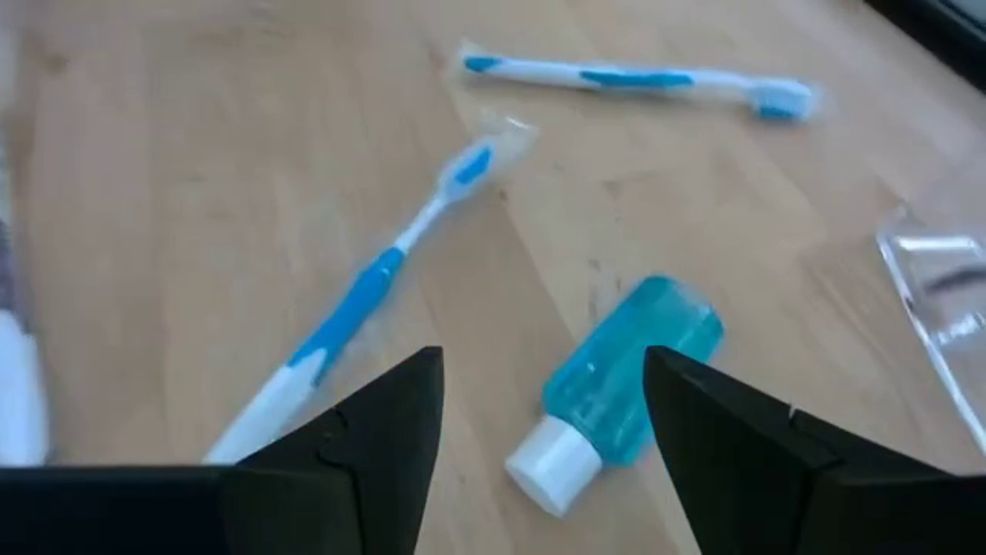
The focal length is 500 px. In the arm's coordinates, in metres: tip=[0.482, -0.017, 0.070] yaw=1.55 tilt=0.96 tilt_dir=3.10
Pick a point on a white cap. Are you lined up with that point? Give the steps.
White cap: pixel (553, 464)
Going straight down, the gripper lands at: (524, 441)
Error right in the image ≈ 0.008 m
Error up in the image ≈ -0.008 m
Image right, in the arm's axes = (cos(yaw), sin(yaw)) = (cos(1.55), sin(1.55)) = (0.021, 1.000)
Image up, in the arm's axes = (-sin(yaw), cos(yaw)) = (-1.000, 0.021)
Move = error right × image right + error up × image up = 0.008 × (0.021, 1.000) + (-0.008) × (-1.000, 0.021) = (0.008, 0.008) m
Goal = tip + move = (0.482, -0.017) + (0.008, 0.008) = (0.490, -0.009) m
Distance to move = √(0.008² + 0.008²) = 0.011 m
Lined up (within 0.02 m)? 0.011 < 0.02, so yes
